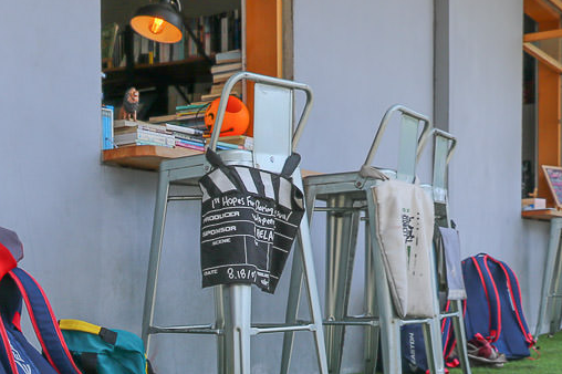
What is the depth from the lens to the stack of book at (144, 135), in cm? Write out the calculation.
Edges: (113, 136), (174, 137)
Physical size parallel to the image plane ~ 23.0 cm
Size in pixels = sqrt((174 - 113)**2 + (137 - 136)**2) = 61 px
Focal length ~ 850 px
Distance = focal length * physical size / size in pixels = 850 * 23.0 / 61 = 320.5 cm
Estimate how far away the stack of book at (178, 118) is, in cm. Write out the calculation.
Edges: (149, 117), (204, 124)
Physical size parallel to the image plane ~ 30.1 cm
Size in pixels = sqrt((204 - 149)**2 + (124 - 117)**2) = 55 px
Distance = focal length * physical size / size in pixels = 850 * 30.1 / 55 = 465.2 cm
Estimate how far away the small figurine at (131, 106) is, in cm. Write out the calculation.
Edges: (134, 87), (128, 120)
Physical size parallel to the image plane ~ 17.2 cm
Size in pixels = sqrt((134 - 128)**2 + (120 - 87)**2) = 34 px
Distance = focal length * physical size / size in pixels = 850 * 17.2 / 34 = 430.0 cm
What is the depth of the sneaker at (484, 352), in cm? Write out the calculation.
Edges: (469, 339), (499, 367)
Physical size parallel to the image plane ~ 23.4 cm
Size in pixels = sqrt((499 - 469)**2 + (367 - 339)**2) = 41 px
Distance = focal length * physical size / size in pixels = 850 * 23.4 / 41 = 485.1 cm
